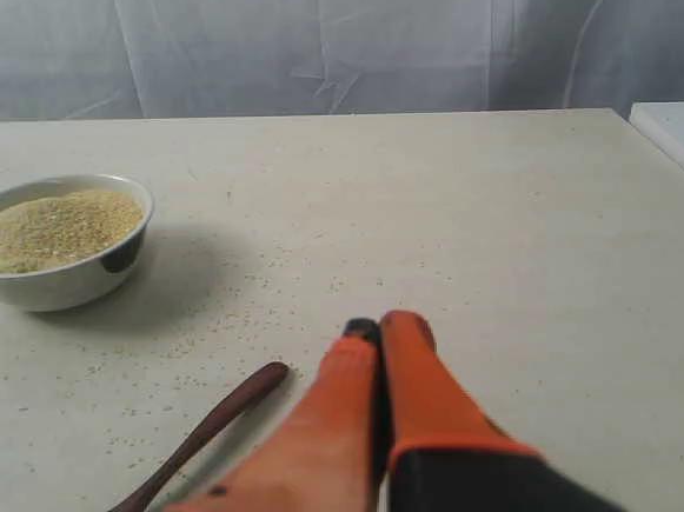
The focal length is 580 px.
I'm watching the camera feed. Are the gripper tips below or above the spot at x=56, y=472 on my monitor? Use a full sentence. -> The gripper tips appear above the spot at x=56, y=472 in the shot.
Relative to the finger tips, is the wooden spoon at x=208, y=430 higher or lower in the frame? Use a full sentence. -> The wooden spoon at x=208, y=430 is lower in the frame.
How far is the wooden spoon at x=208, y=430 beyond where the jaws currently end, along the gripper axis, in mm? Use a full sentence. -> The remaining forward travel before the fingers are even with the wooden spoon at x=208, y=430 is 142mm.
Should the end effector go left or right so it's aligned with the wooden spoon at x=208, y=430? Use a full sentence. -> With respect to the fingers, the wooden spoon at x=208, y=430 is located on the left.
